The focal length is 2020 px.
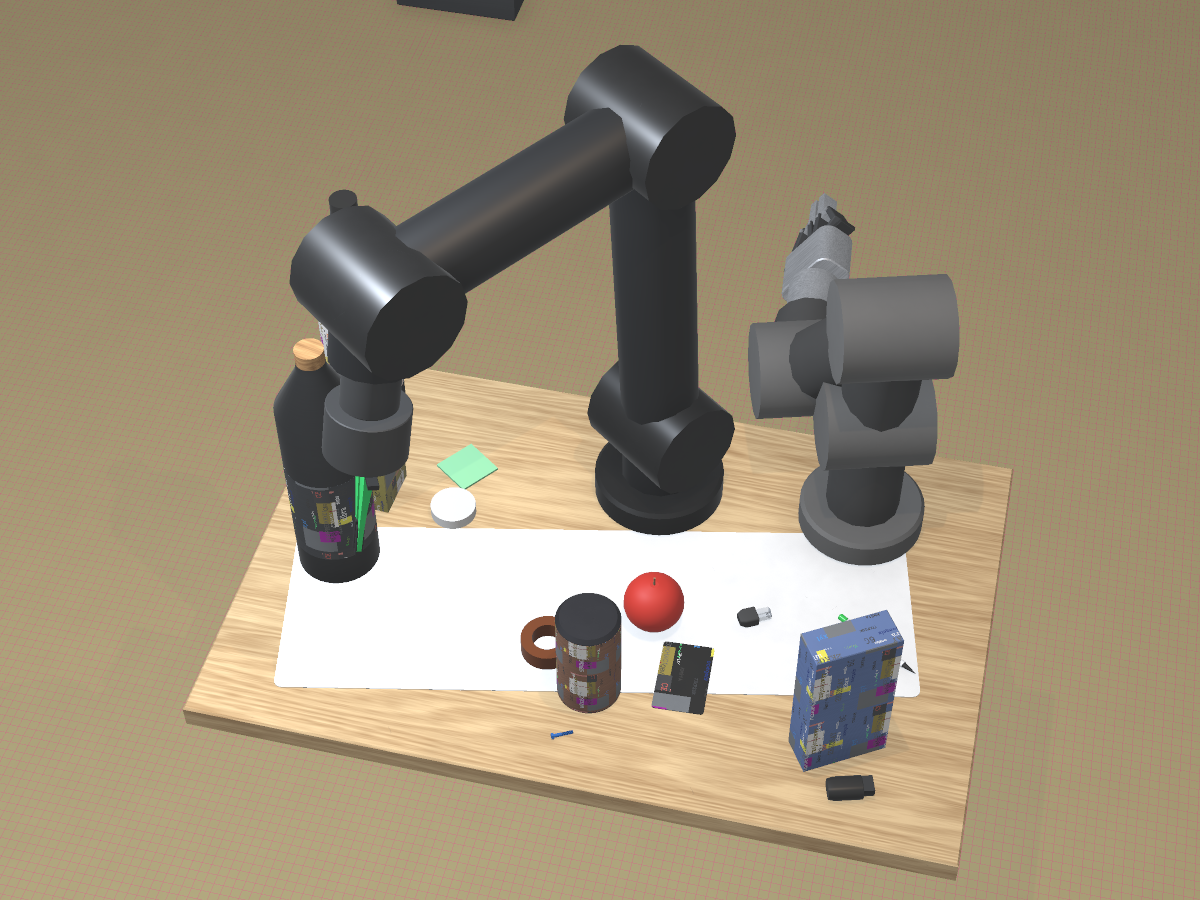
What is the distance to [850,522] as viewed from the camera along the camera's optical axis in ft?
7.149

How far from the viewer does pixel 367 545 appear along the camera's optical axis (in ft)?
7.071

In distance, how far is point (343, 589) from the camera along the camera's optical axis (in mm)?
2168

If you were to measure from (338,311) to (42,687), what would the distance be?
1498mm

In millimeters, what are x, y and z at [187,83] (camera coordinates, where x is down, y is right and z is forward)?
(-732, -824, 4023)

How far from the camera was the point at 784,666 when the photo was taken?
209.6 cm

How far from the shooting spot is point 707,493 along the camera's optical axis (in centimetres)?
221.2

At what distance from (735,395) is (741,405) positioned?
25mm

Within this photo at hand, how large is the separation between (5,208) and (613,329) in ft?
3.877

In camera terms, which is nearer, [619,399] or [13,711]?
[619,399]

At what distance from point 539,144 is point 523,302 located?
1772 mm

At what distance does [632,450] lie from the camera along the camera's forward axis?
7.045 feet

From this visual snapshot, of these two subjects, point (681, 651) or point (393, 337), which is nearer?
point (393, 337)

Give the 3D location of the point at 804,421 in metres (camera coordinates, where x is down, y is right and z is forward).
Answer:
(-0.048, 0.344, 3.389)

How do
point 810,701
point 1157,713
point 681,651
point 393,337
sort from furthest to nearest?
point 1157,713
point 681,651
point 810,701
point 393,337

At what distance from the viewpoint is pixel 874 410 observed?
2.036 m

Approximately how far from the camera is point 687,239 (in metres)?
1.942
